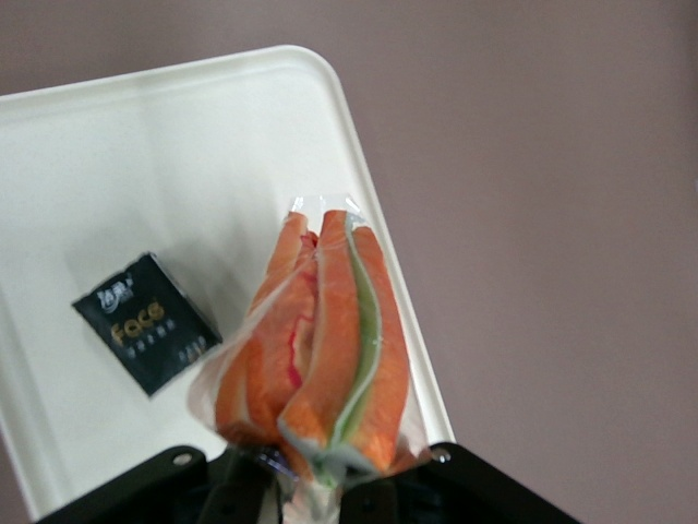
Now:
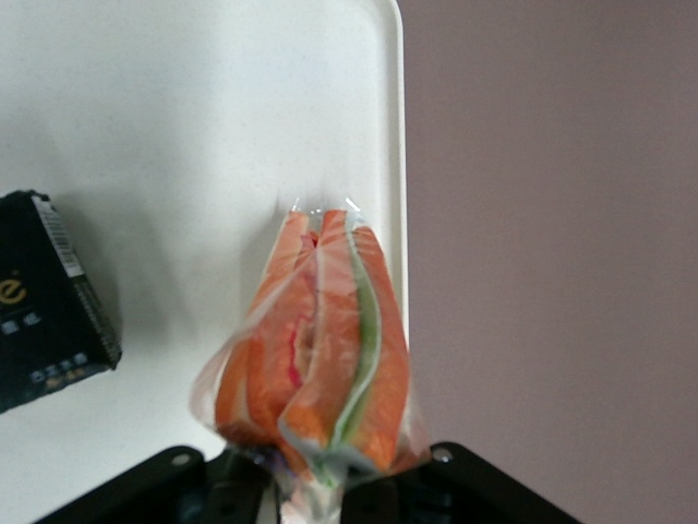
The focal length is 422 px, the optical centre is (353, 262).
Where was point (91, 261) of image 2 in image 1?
[188, 285]
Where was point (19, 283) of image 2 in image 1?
[157, 304]
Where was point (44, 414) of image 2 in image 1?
[187, 386]
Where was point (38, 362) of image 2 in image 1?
[180, 346]
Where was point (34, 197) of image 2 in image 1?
[151, 255]
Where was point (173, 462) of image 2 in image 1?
on the gripper
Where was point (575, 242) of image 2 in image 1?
[514, 182]
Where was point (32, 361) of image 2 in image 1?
[177, 346]
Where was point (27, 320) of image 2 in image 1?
[168, 324]
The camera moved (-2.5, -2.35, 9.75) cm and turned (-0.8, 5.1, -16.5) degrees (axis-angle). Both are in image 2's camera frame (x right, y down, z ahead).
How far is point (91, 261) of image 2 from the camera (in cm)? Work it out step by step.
Match in image 1: (188, 285)
Lens distortion: small
Corrected for the turn = (188, 285) rotated by (0.8, -5.1, 16.5) degrees = (145, 225)
Shift in x = 145 - 91 = 54 px
Pixels from centre = 145 - 353 = -208 px
Depth = (focal length · move right - pixels from centre · move ahead) / shift = (422 · (-2.5) - (-208) · 9.75) / 54 = (-1055 - (-2028)) / 54 = 973 / 54 = 18.0 cm
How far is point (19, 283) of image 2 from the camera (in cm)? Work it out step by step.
Match in image 1: (157, 304)
Lens distortion: small
Corrected for the turn = (157, 304) rotated by (0.8, -5.1, 16.5) degrees = (107, 234)
Shift in x = 107 - 19 = 88 px
Pixels from centre = 107 - 353 = -246 px
Depth = (focal length · move right - pixels from centre · move ahead) / shift = (422 · (-2.5) - (-246) · 9.75) / 88 = (-1055 - (-2398.5)) / 88 = 1343.5 / 88 = 15.3 cm
